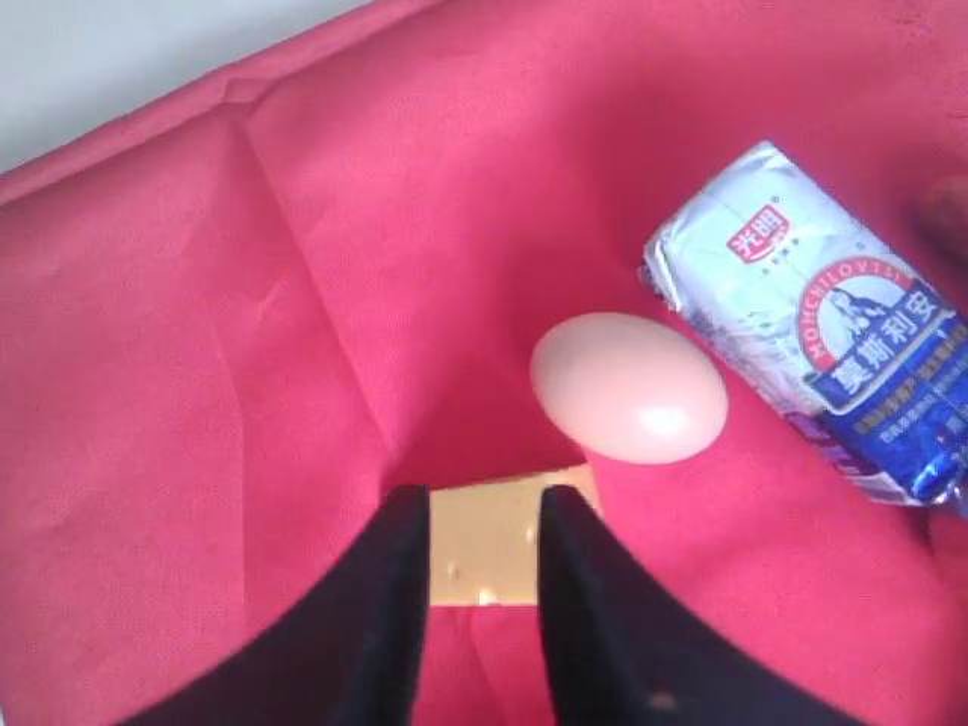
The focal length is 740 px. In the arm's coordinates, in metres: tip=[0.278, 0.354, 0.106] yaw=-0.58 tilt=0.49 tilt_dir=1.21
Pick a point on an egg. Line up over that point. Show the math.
Egg: pixel (628, 386)
Going straight down, the gripper lands at: (514, 493)
Gap right in the picture: about 0.032 m
Gap up in the picture: about 0.031 m
Picture right, in the arm's axes = (cos(yaw), sin(yaw)) = (cos(-0.58), sin(-0.58)) = (0.836, -0.548)
Picture up, in the arm's axes = (-sin(yaw), cos(yaw)) = (0.548, 0.836)
Move = gap right * picture right + gap up * picture up = 0.032 * (0.836, -0.548) + 0.031 * (0.548, 0.836) = (0.044, 0.008) m
Goal = tip + move = (0.278, 0.354) + (0.044, 0.008) = (0.322, 0.362) m
Length of the move = sqrt(0.044^2 + 0.008^2) = 0.045 m
Lined up before moving (within 0.02 m)? 0.045 >= 0.02, so no
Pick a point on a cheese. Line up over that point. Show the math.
Cheese: pixel (487, 549)
Going straight down, the gripper lands at: (514, 493)
Gap right in the picture: about -0.008 m
Gap up in the picture: about -0.016 m
Picture right, in the arm's axes = (cos(yaw), sin(yaw)) = (cos(-0.58), sin(-0.58)) = (0.836, -0.548)
Picture up, in the arm's axes = (-sin(yaw), cos(yaw)) = (0.548, 0.836)
Move = gap right * picture right + gap up * picture up = -0.008 * (0.836, -0.548) + (-0.016) * (0.548, 0.836) = (-0.015, -0.009) m
Goal = tip + move = (0.278, 0.354) + (-0.015, -0.009) = (0.263, 0.345) m
Length of the move = sqrt((-0.015)^2 + (-0.009)^2) = 0.017 m
Lined up before moving (within 0.02 m)? 0.017 < 0.02, so yes
